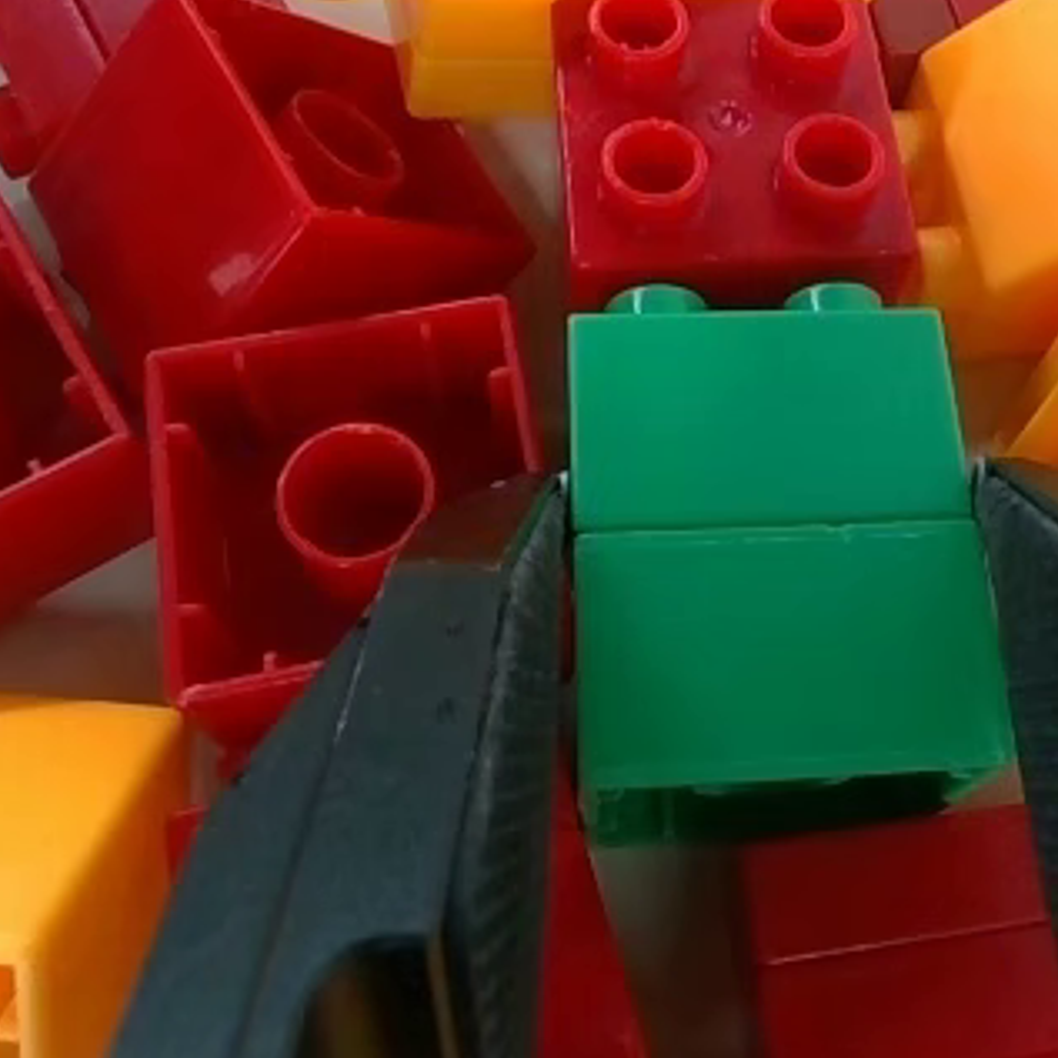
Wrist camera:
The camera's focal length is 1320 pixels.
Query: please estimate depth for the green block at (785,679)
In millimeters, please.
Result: 95
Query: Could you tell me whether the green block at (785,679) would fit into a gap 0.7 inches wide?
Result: no
